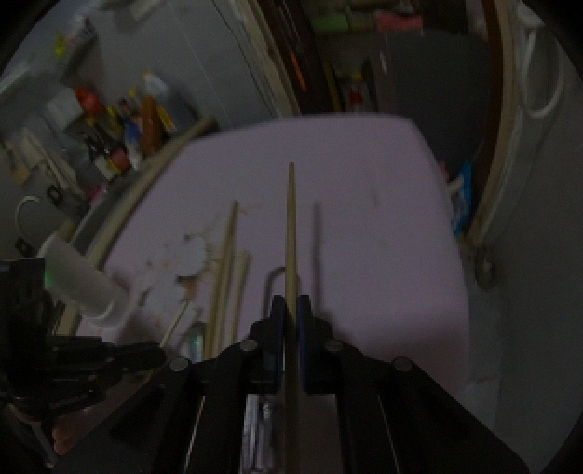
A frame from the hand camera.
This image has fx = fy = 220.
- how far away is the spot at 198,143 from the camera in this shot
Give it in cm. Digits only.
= 42.9
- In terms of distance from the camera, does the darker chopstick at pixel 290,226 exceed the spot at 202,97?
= Nope.
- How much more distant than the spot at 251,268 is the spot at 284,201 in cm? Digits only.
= 3.8
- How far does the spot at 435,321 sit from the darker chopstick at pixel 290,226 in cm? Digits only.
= 11.7
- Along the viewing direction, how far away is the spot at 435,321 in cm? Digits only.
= 11.6
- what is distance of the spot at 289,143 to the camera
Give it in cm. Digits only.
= 29.8
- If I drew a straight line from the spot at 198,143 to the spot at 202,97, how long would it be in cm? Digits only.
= 27.6
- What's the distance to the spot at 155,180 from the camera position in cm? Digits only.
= 44.2
